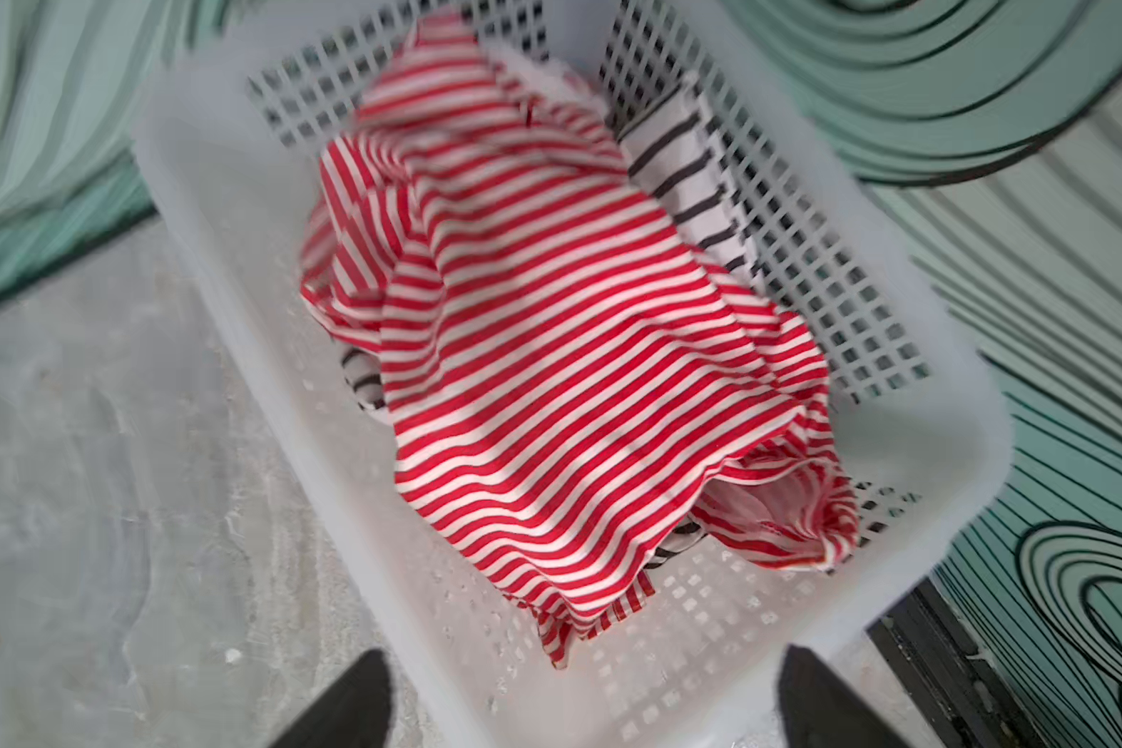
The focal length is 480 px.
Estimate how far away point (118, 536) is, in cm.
28.4
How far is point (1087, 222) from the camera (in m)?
0.158
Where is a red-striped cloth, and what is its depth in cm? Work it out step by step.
Position in the image: (604, 391)
Edges: (351, 131), (728, 546)
Apparent size = √((728 − 351)² + (546 − 131)²) = 561 px
Physical size ≈ 25.5 cm
Depth = focal length × physical size / apparent size = 480 × 25.5 / 561 = 21.8 cm
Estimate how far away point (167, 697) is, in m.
0.271
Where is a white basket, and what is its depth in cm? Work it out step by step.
Position in the image: (566, 741)
Edges: (309, 495), (839, 163)
Apparent size = √((839 − 309)² + (495 − 163)²) = 625 px
Physical size ≈ 26.8 cm
Depth = focal length × physical size / apparent size = 480 × 26.8 / 625 = 20.6 cm
